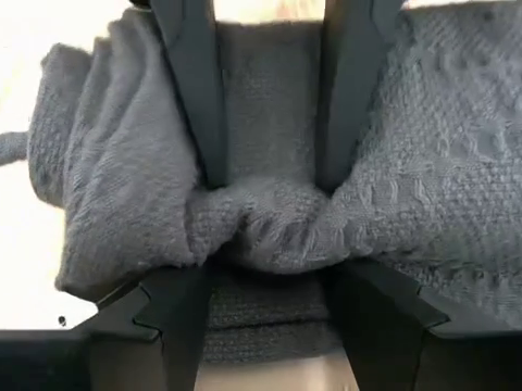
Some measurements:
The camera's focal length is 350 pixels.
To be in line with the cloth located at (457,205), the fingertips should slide 4 cm to the right.
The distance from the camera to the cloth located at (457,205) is 8 cm.
